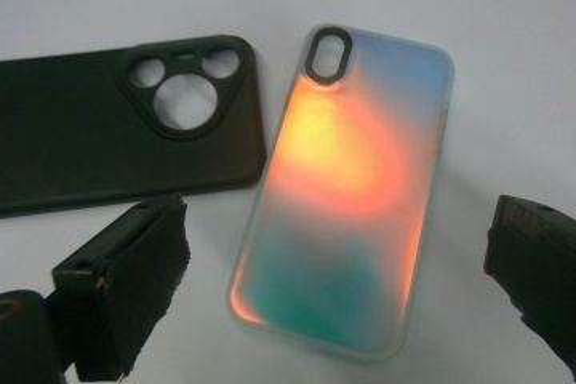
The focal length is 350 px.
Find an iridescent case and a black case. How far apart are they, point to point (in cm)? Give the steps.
Iridescent case: pixel (346, 188), depth ~ 15.7 cm
Black case: pixel (82, 124), depth ~ 15.8 cm
Gap in the image plane ~ 12.4 cm
Depth gap = 15.8 - 15.7 = 0.1 cm
Distance = sqrt(gap in the image plane**2 + depth gap**2) = sqrt(12.4**2 + 0.1**2) = 12.4 cm
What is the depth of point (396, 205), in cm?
15.6
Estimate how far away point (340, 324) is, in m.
0.14
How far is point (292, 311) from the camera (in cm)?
14.6
